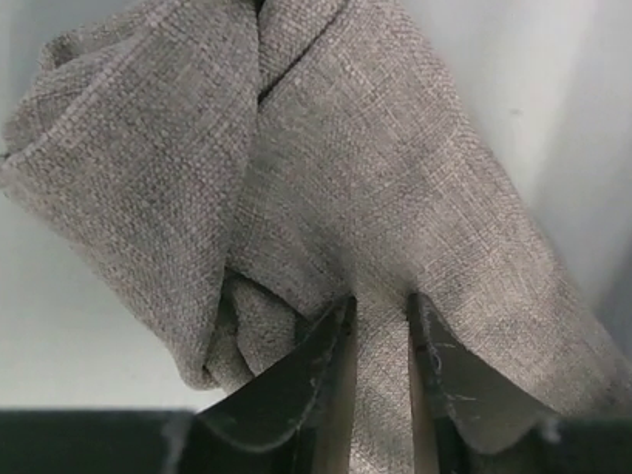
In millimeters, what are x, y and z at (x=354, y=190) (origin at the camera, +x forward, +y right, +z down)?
(128, 9, -10)

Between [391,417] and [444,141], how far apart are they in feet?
0.238

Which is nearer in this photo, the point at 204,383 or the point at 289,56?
the point at 289,56

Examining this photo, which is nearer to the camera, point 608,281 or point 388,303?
point 388,303

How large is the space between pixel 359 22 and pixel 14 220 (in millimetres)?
86

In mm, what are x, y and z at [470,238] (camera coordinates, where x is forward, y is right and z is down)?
(137, 37, 0)

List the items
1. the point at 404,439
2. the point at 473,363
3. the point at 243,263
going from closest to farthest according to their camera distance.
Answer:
1. the point at 473,363
2. the point at 243,263
3. the point at 404,439

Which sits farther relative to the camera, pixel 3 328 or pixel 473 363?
pixel 3 328

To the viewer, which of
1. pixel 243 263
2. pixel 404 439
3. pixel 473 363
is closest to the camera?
pixel 473 363

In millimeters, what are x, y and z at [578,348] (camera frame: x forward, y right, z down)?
(161, 74, 31)

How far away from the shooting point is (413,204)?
0.131 m

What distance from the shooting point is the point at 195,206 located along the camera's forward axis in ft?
0.352

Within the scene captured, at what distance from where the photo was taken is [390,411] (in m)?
0.152

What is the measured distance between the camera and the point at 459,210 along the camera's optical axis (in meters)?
0.134

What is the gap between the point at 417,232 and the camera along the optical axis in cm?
13.4

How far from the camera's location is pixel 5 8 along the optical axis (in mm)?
120

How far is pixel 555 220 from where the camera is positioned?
6.30 inches

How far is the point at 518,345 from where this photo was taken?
15.5 centimetres

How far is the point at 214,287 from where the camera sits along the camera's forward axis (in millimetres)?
117

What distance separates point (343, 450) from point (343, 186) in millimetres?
53

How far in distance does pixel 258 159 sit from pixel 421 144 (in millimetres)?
34

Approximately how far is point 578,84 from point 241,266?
0.313 ft
